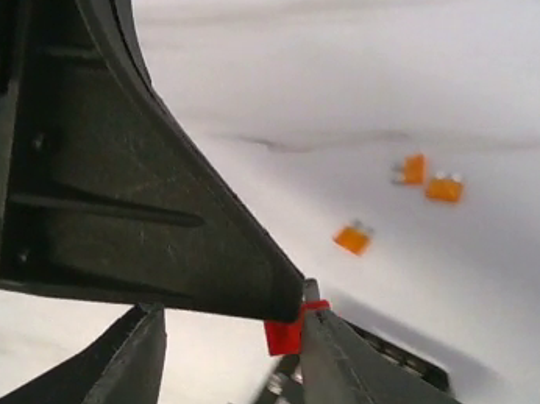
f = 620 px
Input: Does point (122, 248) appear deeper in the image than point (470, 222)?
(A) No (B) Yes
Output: (A)
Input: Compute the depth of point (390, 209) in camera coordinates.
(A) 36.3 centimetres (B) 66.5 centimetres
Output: (A)
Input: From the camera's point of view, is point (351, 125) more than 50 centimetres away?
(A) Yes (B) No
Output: (B)
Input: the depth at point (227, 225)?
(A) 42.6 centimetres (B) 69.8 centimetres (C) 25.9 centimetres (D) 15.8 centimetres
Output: (D)
